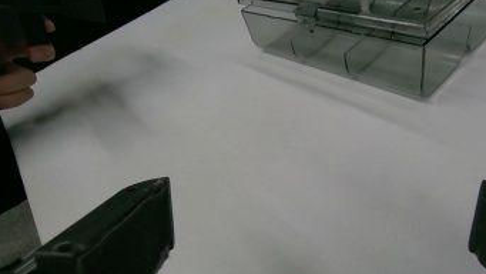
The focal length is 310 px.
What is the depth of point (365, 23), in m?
0.198
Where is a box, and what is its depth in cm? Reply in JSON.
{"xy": [391, 39], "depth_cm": 19.1}
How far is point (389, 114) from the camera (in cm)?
20.9
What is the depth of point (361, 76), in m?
0.236
